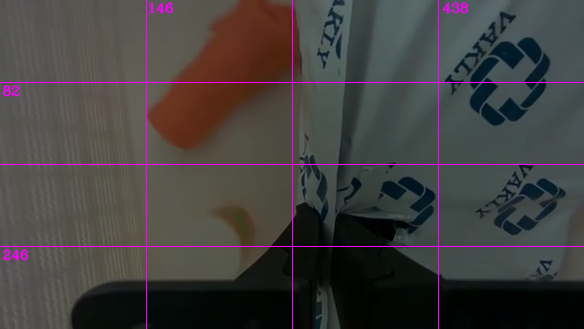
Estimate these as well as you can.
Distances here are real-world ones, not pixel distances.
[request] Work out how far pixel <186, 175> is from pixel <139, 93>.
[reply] roughly 8.1 cm
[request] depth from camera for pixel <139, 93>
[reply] roughly 25.3 cm
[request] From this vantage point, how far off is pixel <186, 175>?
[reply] roughly 25.8 cm
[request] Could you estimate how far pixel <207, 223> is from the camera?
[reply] roughly 25.5 cm
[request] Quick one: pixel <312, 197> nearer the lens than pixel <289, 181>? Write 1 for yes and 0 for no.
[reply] 1
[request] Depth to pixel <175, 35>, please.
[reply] roughly 26.4 cm
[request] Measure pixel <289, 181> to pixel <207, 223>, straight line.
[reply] roughly 8.0 cm
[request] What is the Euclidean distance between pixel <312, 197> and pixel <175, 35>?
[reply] roughly 23.6 cm
